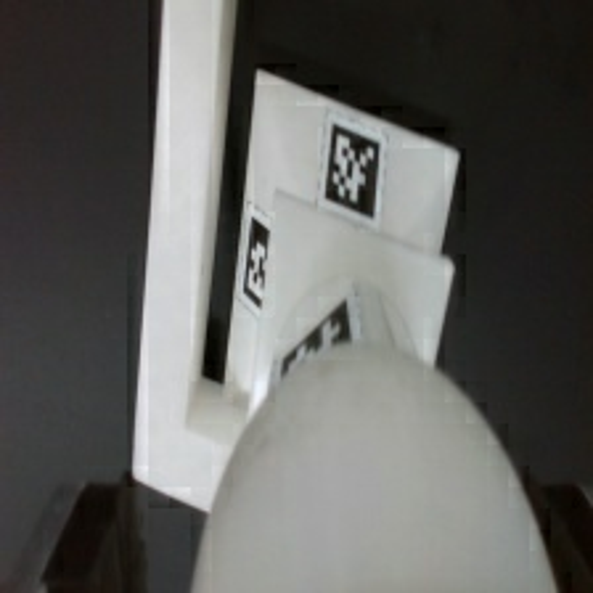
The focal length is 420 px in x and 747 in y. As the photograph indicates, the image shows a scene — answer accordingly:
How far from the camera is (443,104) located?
17.7cm

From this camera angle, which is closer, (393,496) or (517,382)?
(393,496)

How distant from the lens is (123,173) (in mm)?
184

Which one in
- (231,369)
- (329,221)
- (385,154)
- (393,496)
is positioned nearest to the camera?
(393,496)

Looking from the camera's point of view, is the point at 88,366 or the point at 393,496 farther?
the point at 88,366

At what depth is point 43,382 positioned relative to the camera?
20.2 centimetres

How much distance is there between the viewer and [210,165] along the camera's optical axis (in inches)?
6.11

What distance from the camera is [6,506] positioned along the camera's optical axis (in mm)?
215

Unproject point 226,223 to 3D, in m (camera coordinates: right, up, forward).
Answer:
(-0.033, 0.017, 0.188)

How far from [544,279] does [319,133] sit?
0.361 feet

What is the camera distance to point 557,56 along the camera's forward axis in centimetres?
17.3

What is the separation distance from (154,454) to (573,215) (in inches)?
7.49

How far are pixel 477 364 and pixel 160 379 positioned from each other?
0.469ft

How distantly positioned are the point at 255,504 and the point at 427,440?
2.6cm

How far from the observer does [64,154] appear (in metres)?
0.183

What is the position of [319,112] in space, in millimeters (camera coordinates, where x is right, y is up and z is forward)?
(7, 41, 168)

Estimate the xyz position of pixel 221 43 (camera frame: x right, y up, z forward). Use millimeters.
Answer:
(-28, 49, 148)

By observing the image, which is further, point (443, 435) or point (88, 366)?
point (88, 366)

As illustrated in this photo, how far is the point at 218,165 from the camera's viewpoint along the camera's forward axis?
170mm

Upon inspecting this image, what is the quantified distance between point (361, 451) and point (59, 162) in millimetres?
175

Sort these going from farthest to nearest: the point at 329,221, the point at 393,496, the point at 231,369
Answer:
the point at 231,369 > the point at 329,221 > the point at 393,496

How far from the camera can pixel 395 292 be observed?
125mm

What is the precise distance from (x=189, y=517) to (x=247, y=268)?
0.086m
